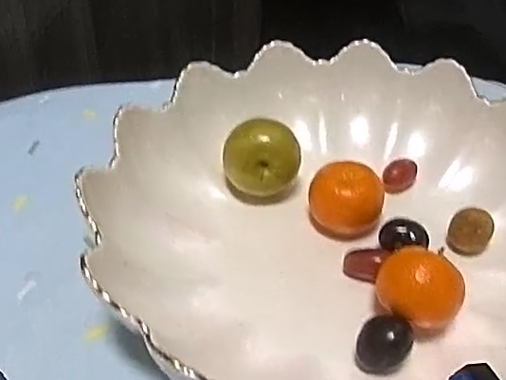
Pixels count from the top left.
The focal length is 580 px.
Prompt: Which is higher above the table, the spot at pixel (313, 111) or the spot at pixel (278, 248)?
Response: the spot at pixel (313, 111)

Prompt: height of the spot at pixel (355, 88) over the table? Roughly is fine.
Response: 46 millimetres

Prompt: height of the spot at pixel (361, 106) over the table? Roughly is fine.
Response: 38 millimetres

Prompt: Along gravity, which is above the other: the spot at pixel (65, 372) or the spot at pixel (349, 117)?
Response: the spot at pixel (349, 117)

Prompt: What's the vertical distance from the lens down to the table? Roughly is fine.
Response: 248 millimetres

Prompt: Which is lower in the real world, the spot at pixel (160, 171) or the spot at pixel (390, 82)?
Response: the spot at pixel (160, 171)

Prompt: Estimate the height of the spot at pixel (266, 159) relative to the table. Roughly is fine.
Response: 38 millimetres

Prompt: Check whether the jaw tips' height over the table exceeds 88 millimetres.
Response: yep

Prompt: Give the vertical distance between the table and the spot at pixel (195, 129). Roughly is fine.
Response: 38 millimetres

